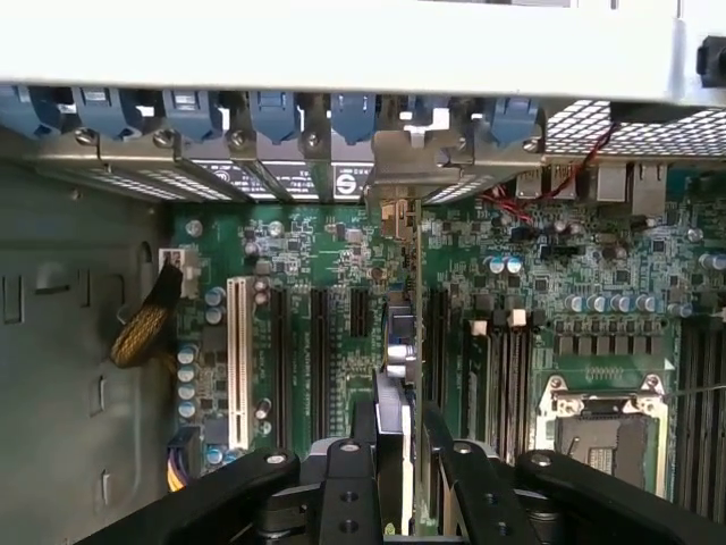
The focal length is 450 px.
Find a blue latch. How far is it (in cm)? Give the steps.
Pixel: (272, 115)
Edge pixels: (251, 116), (298, 116)
Size in the image = 298 − 251 = 47 px
Physical size ≈ 1.2 cm
Distance = focal length × physical size ÷ size in the image = 450 × 1.2 ÷ 47 = 11.5 cm
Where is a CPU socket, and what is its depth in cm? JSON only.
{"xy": [601, 425], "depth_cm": 24.4}
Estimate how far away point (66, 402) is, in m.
0.15
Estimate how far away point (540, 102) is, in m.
0.11
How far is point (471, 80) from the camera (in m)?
0.08
